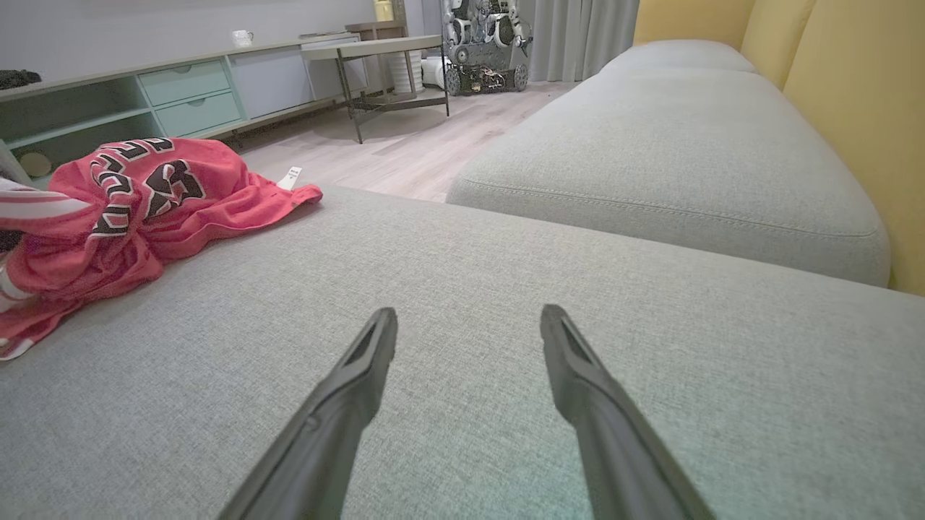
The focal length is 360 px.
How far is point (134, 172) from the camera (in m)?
0.287
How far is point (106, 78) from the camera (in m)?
1.433
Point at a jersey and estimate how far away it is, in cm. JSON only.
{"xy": [144, 195], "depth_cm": 27.0}
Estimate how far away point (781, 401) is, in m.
0.153
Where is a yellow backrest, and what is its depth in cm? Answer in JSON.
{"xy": [852, 107], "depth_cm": 56.8}
